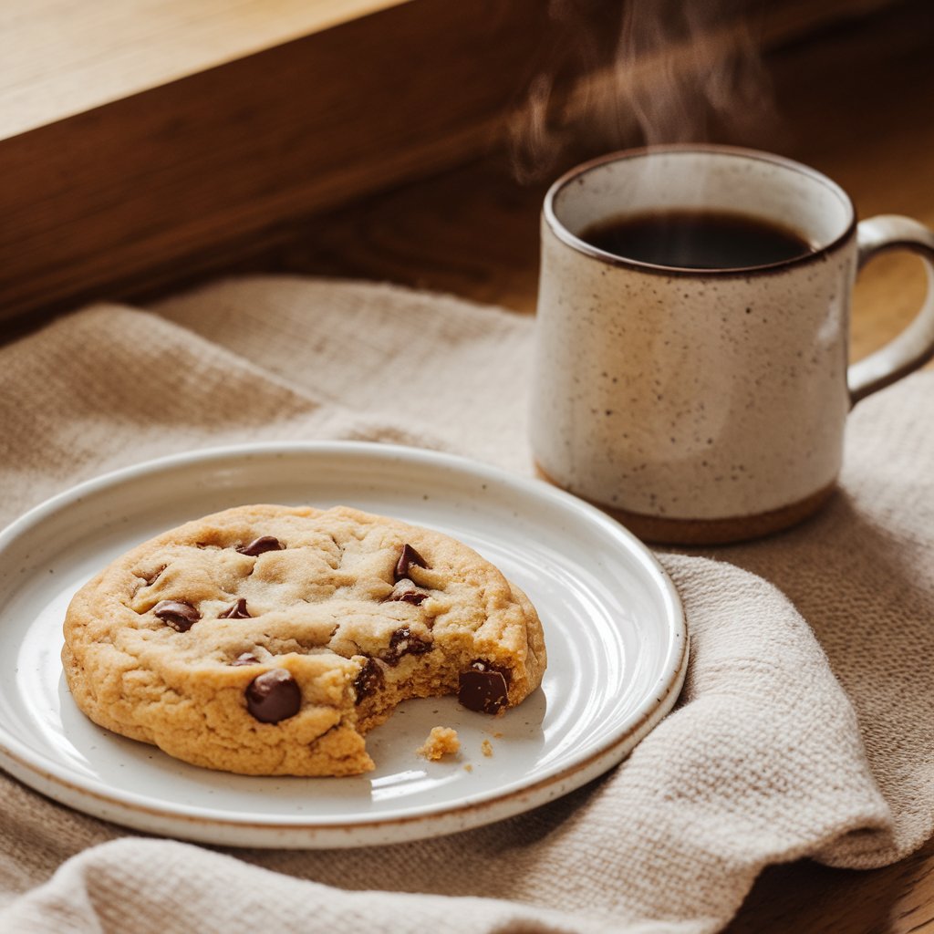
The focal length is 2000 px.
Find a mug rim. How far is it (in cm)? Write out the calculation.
Position in the image: (688, 269)
Edges: (542, 207), (856, 219)
Apparent size = sqrt((856 - 542)^2 + (219 - 207)^2) = 314 px
Actual size: about 8.1 cm
Depth = focal length * actual size / apparent size = 2000 * 8.1 / 314 = 51.6 cm
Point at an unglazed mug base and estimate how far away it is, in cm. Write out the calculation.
Position in the image: (709, 527)
Edges: (535, 471), (810, 515)
Apparent size = sqrt((810 - 535)^2 + (515 - 471)^2) = 278 px
Actual size: about 7.4 cm
Depth = focal length * actual size / apparent size = 2000 * 7.4 / 278 = 53.2 cm
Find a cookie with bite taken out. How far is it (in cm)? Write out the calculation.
Position in the image: (294, 636)
Edges: (62, 655), (536, 621)
Apparent size = sqrt((536 - 62)^2 + (655 - 621)^2) = 475 px
Actual size: about 10.9 cm
Depth = focal length * actual size / apparent size = 2000 * 10.9 / 475 = 45.9 cm
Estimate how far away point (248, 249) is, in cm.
68.1
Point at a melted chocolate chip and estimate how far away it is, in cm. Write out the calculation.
Position in the image: (482, 688)
Edges: (466, 670), (503, 707)
Apparent size = sqrt((503 - 466)^2 + (707 - 670)^2) = 52 px
Actual size: about 1.2 cm
Depth = focal length * actual size / apparent size = 2000 * 1.2 / 52 = 46.2 cm
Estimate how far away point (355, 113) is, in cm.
68.1
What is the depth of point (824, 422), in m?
0.523
